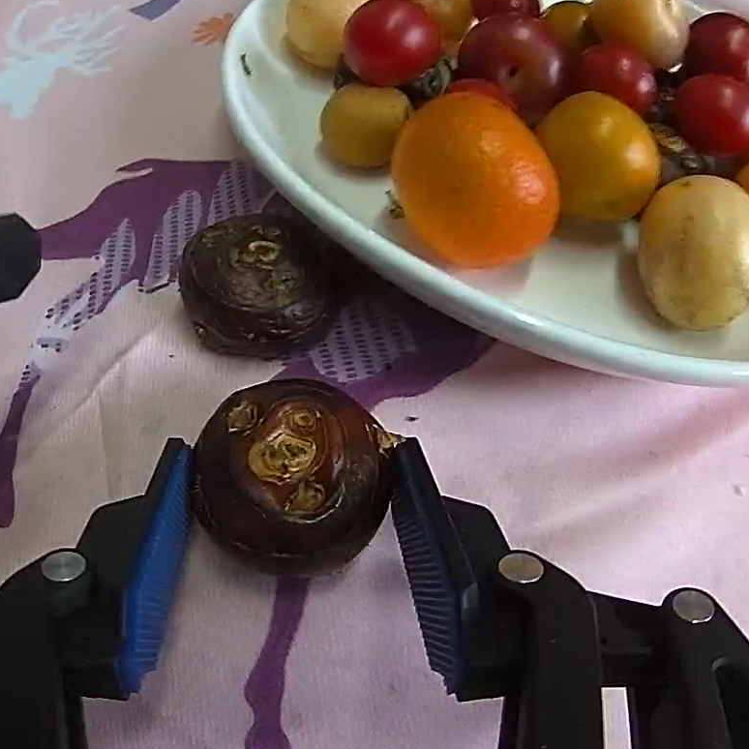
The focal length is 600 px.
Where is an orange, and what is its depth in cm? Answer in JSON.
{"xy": [476, 188], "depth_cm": 13.2}
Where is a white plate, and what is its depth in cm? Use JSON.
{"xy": [573, 302], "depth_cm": 15.1}
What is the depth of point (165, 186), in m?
0.20
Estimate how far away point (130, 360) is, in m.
0.16
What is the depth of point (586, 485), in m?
0.13
